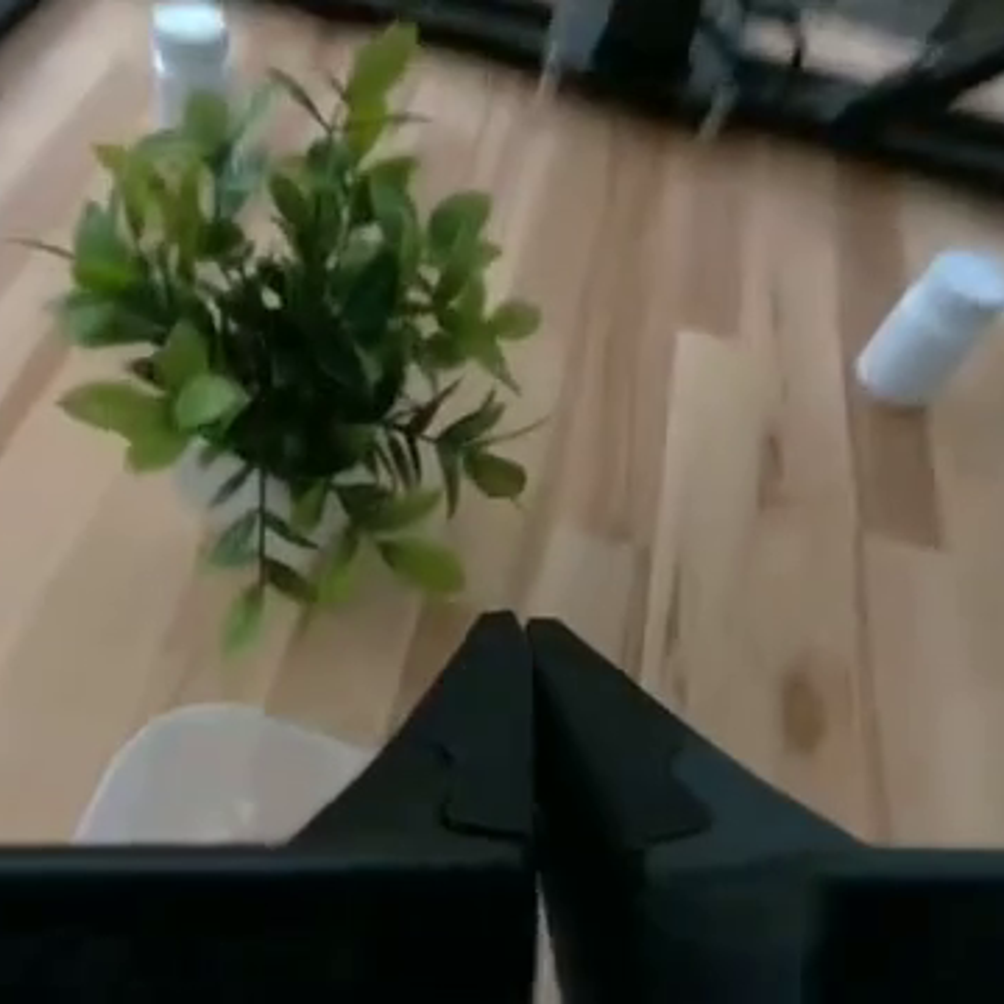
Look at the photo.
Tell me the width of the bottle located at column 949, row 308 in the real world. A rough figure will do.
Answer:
I'd estimate 0.04 m.
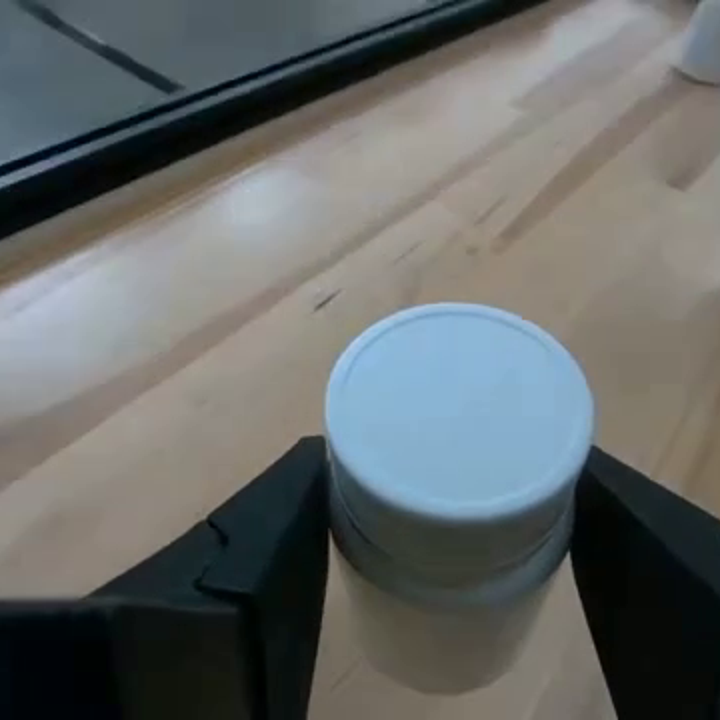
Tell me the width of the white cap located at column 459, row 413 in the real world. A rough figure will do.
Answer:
I'd estimate 0.03 m.
